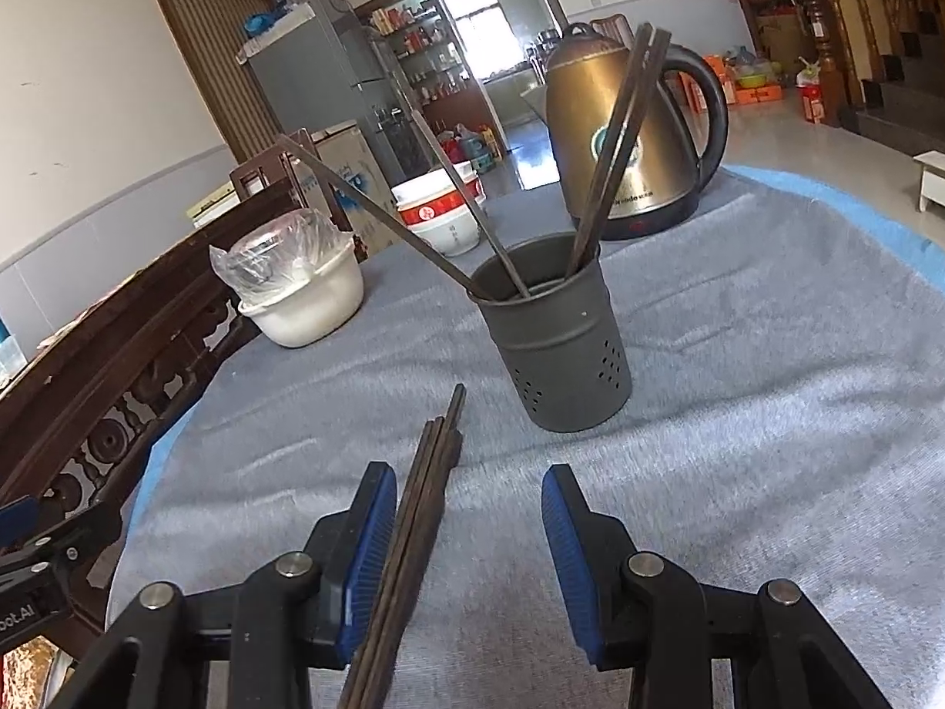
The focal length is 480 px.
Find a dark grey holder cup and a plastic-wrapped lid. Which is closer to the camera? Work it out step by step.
Dark grey holder cup: pixel (556, 339), depth ≈ 24.7 cm
Plastic-wrapped lid: pixel (278, 256), depth ≈ 53.2 cm
Depths: 24.7 < 53.2
Closer: dark grey holder cup
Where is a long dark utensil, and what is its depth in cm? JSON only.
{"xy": [492, 238], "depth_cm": 29.0}
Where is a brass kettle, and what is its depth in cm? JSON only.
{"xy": [668, 176], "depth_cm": 42.9}
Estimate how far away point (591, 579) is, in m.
0.07
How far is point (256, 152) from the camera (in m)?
2.49
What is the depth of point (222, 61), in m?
2.27
